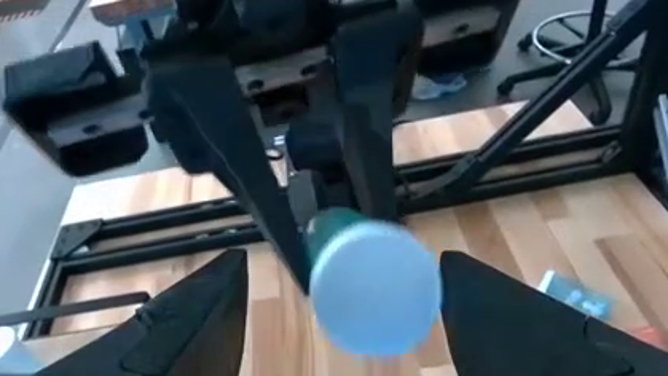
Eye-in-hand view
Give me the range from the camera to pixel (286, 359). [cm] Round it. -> 52
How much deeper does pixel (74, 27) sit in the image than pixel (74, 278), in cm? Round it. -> 272
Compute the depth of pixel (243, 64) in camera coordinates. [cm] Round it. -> 18
